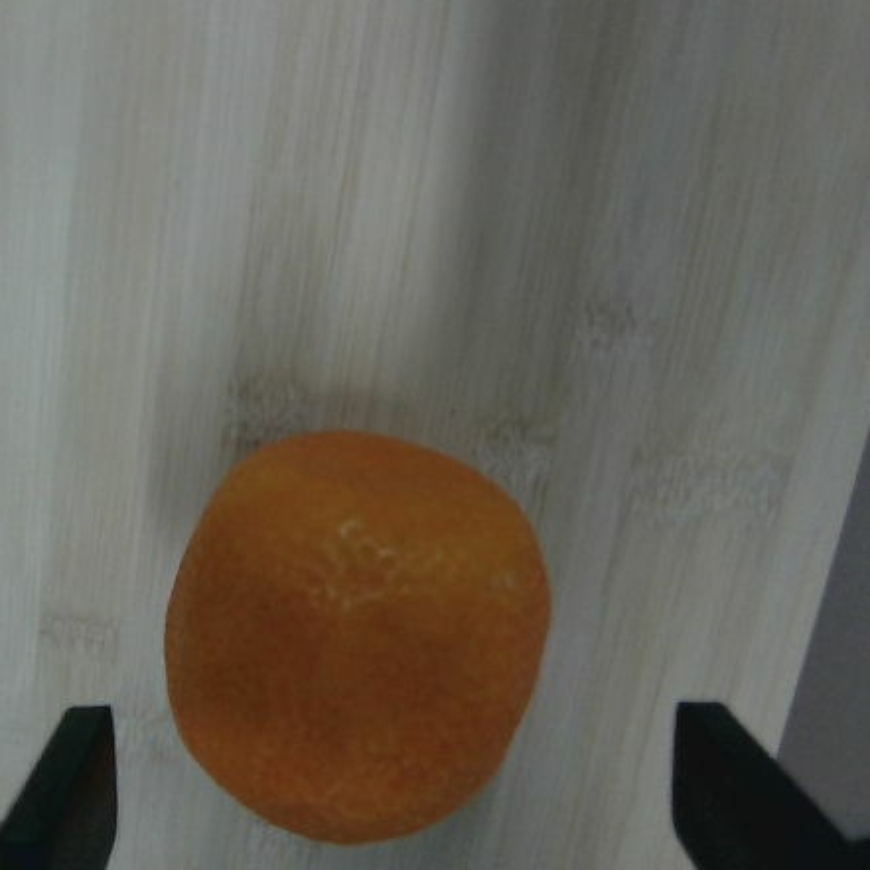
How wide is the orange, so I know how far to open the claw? about 64 millimetres
